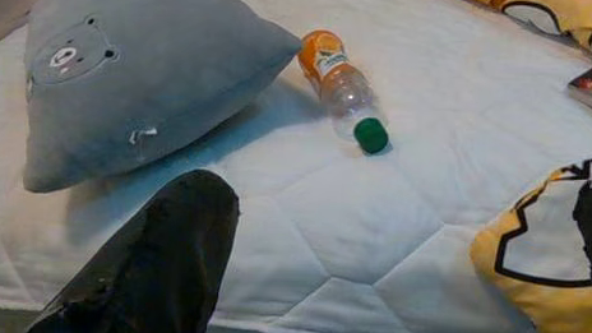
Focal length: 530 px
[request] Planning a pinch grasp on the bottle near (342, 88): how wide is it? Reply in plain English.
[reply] I'd put it at 2.0 inches.
